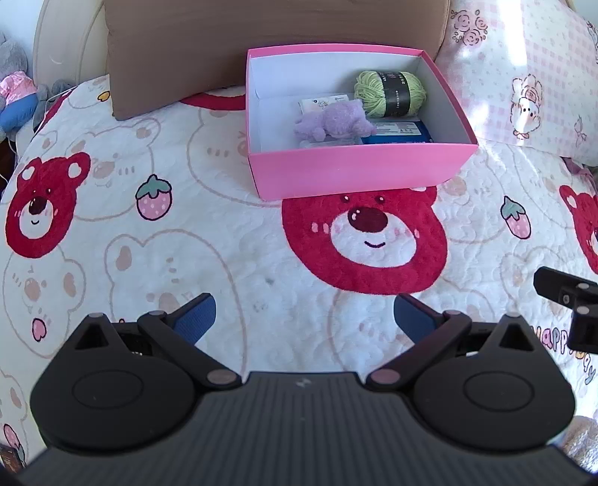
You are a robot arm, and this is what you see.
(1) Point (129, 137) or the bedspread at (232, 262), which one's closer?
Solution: The bedspread at (232, 262).
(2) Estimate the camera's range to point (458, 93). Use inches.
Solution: 15.4 in.
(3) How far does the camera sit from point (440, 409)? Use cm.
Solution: 4.7 cm.
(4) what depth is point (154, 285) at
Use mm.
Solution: 323 mm.
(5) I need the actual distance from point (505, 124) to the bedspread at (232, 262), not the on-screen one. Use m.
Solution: 0.535 m.
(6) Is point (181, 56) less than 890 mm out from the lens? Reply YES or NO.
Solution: YES.
